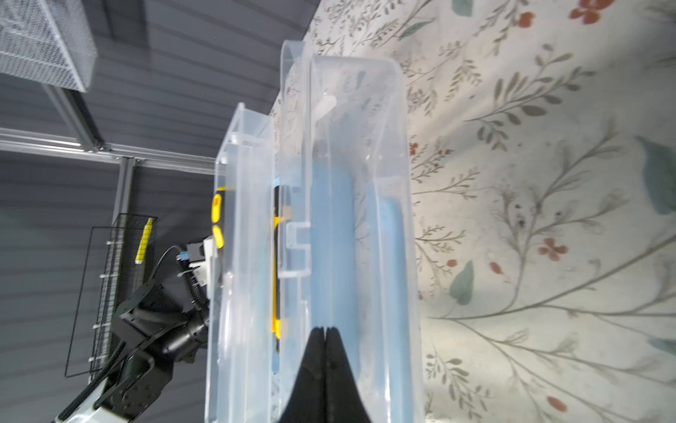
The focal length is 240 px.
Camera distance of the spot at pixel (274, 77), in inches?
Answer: Estimated at 23.8 in.
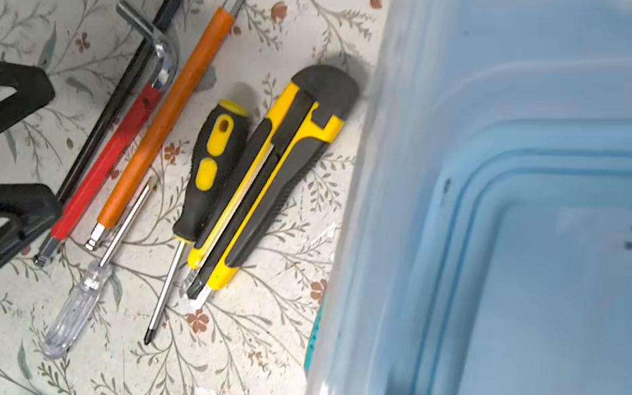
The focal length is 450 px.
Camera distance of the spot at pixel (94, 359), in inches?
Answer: Estimated at 13.0 in.
